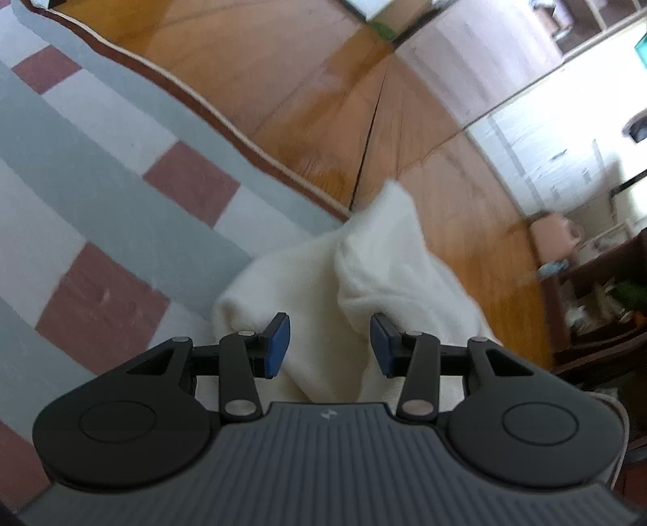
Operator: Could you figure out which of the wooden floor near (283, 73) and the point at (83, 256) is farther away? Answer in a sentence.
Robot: From the camera's viewpoint, the farther of the wooden floor near (283, 73) and the point at (83, 256) is the wooden floor near (283, 73).
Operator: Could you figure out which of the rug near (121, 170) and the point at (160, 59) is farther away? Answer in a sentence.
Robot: From the camera's viewpoint, the farther of the rug near (121, 170) and the point at (160, 59) is the point at (160, 59).
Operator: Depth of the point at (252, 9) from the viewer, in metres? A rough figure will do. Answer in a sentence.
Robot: Relative to the camera, the point at (252, 9) sits at a depth of 0.34 metres.
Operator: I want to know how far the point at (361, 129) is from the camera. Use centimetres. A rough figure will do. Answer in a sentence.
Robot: In camera coordinates, the point at (361, 129) has a depth of 37 centimetres.
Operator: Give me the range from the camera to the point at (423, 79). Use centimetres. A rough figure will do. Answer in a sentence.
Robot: The camera is separated from the point at (423, 79) by 92 centimetres.
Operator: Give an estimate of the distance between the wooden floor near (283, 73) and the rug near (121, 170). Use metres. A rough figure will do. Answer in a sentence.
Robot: The Euclidean distance from the wooden floor near (283, 73) to the rug near (121, 170) measures 0.25 metres.
